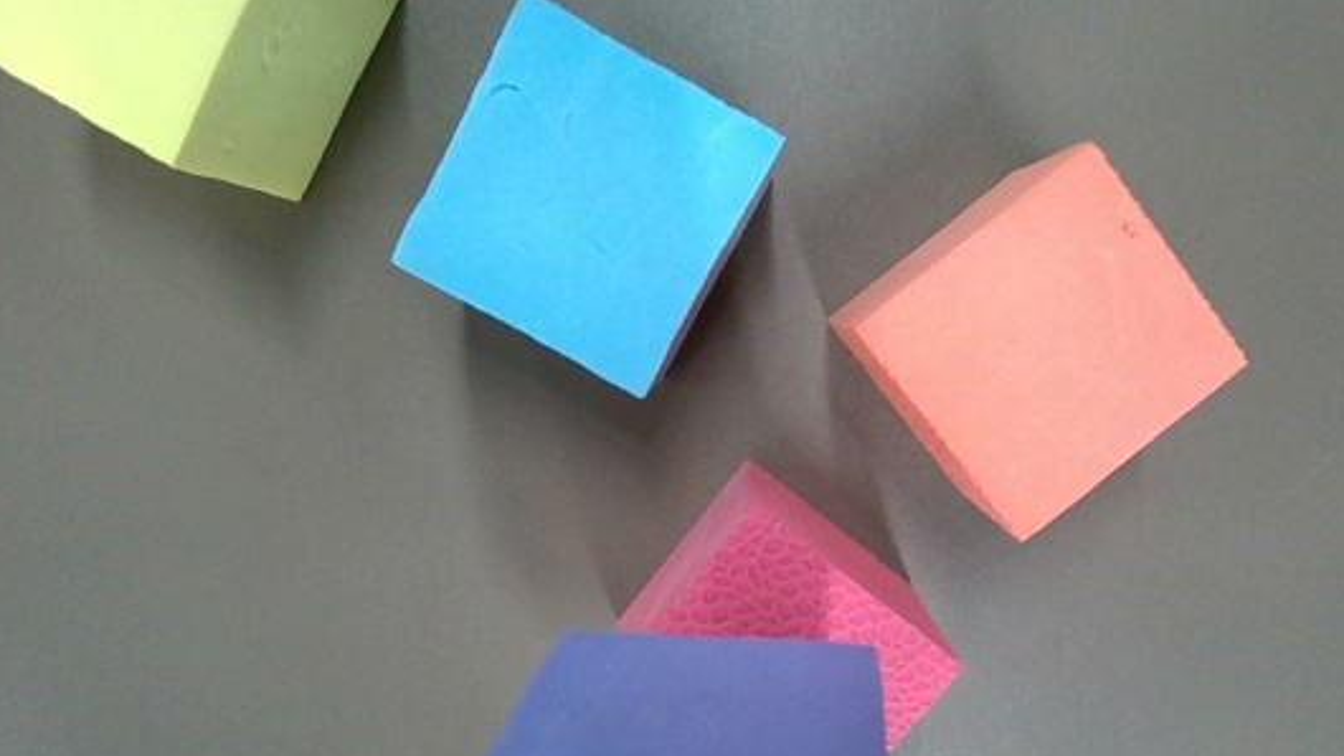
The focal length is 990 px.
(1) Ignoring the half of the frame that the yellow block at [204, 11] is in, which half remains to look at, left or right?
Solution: right
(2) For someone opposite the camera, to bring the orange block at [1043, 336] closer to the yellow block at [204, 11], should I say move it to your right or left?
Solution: right
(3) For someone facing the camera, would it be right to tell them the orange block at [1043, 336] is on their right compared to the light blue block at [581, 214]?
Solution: no
